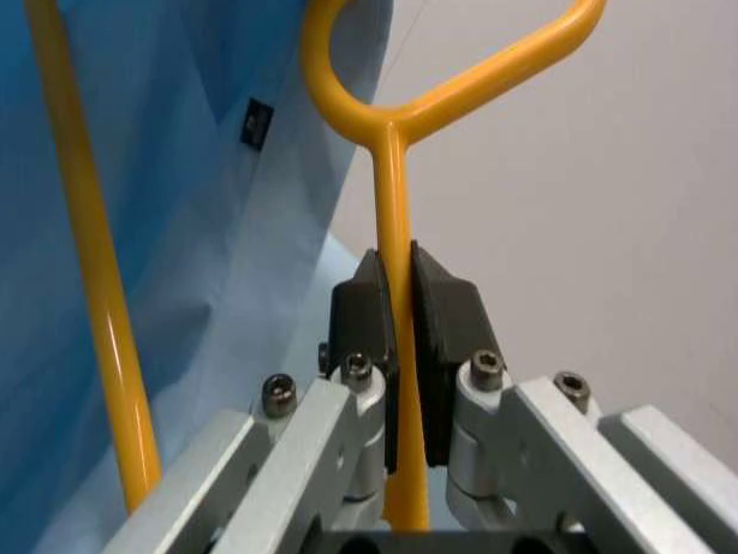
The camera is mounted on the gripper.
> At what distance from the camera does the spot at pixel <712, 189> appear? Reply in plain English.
The z-distance from the camera to the spot at pixel <712, 189> is 53.5 centimetres.
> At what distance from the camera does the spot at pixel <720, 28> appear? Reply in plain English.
The z-distance from the camera to the spot at pixel <720, 28> is 52.5 centimetres.
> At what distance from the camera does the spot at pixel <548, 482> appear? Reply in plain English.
The z-distance from the camera to the spot at pixel <548, 482> is 6.9 centimetres.
